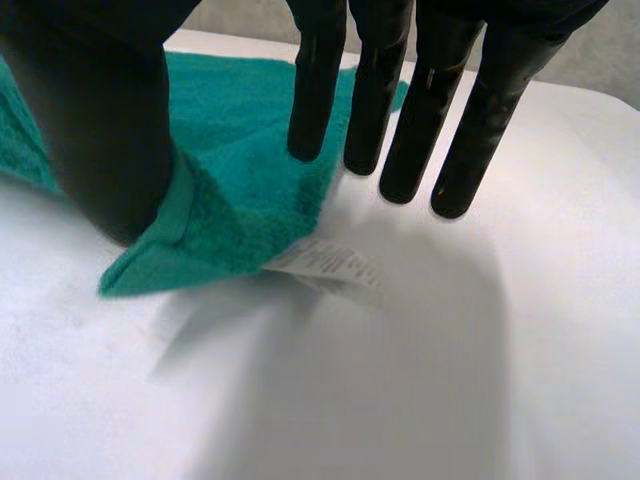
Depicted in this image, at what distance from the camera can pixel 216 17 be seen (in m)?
0.638

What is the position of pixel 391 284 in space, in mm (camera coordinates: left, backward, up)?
(-32, -169, -20)

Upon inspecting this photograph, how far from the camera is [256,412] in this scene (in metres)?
0.123

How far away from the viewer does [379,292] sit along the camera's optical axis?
0.165 meters

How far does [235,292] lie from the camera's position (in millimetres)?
157

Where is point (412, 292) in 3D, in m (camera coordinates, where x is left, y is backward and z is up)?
(-0.041, -0.167, -0.024)

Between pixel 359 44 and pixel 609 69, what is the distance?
36.1cm

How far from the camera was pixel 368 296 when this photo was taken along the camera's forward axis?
0.532 ft

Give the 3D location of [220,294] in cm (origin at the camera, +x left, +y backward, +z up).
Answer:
(3.8, -15.5, -2.3)

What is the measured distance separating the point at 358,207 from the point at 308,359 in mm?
98

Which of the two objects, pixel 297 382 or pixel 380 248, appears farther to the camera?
pixel 380 248

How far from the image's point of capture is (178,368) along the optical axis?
0.429ft

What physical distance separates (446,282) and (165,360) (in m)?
0.117

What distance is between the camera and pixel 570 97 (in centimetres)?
51.7

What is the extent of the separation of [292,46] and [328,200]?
50.0cm

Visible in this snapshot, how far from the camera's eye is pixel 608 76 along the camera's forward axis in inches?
22.21

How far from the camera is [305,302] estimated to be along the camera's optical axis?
157mm

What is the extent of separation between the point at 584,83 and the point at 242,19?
1.748 feet
